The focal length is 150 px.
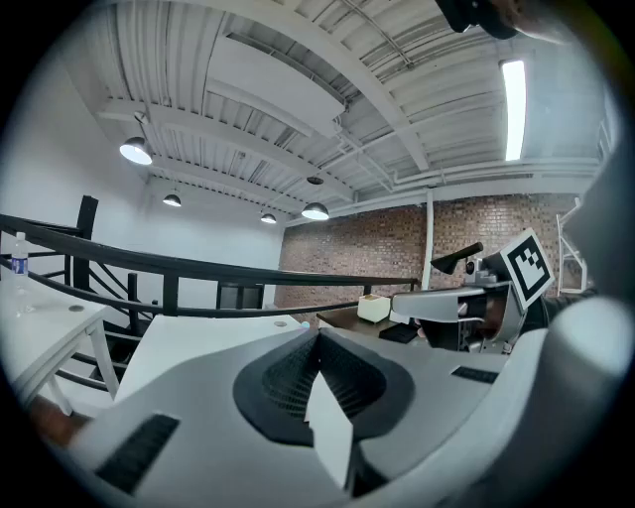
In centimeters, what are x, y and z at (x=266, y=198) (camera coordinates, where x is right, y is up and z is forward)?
(-157.1, 168.3, 433.3)

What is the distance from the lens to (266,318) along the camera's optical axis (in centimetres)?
67.5

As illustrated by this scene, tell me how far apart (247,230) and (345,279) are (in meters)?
5.247

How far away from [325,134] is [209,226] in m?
4.758

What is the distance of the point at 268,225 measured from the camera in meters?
5.924

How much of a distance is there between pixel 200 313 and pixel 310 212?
2.390 metres

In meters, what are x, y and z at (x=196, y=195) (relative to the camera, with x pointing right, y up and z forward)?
(-4.078, 1.951, 4.087)

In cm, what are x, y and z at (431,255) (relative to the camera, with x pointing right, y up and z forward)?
(212.9, -4.0, 241.4)

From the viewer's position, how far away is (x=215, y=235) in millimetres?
4635

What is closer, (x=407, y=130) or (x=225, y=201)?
(x=407, y=130)

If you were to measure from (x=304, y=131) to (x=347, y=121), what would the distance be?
67.6 centimetres

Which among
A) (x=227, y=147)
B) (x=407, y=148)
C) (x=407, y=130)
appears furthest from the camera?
(x=227, y=147)

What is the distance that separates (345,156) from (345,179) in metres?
1.414

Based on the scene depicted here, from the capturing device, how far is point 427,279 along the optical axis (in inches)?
95.10

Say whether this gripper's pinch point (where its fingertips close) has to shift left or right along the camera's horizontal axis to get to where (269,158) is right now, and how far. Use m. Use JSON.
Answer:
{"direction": "left", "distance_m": 0.877}

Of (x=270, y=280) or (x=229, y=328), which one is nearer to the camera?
(x=229, y=328)

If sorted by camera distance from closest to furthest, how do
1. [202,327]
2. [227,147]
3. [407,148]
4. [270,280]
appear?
[202,327], [270,280], [407,148], [227,147]

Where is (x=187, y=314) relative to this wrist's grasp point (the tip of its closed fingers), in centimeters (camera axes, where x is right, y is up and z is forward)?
(-64.2, -24.3, 45.3)

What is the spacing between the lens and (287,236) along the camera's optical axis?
6363mm

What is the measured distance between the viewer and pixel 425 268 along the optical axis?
8.098ft

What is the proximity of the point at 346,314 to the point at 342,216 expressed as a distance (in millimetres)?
3727

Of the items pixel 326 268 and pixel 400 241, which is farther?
pixel 326 268

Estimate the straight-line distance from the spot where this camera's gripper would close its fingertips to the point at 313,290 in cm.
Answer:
452.2

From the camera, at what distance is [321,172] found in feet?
10.328

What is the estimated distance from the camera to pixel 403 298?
18.2 cm

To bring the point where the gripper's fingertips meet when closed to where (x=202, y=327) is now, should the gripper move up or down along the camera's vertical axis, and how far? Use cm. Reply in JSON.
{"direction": "down", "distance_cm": 23.3}

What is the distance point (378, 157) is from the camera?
2390 millimetres
